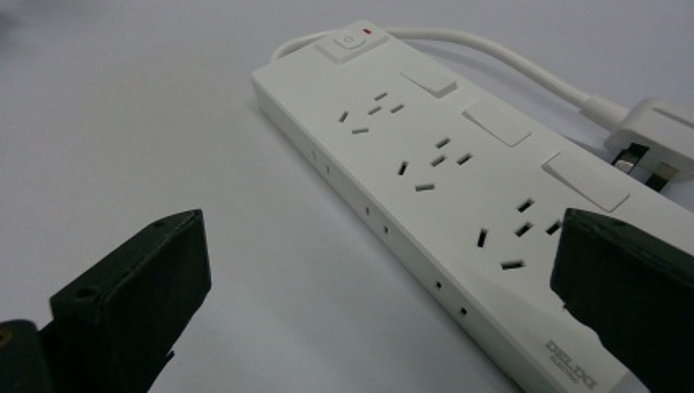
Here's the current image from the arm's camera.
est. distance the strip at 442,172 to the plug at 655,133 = 9 cm
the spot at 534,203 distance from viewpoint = 14 cm
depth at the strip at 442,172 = 15 cm
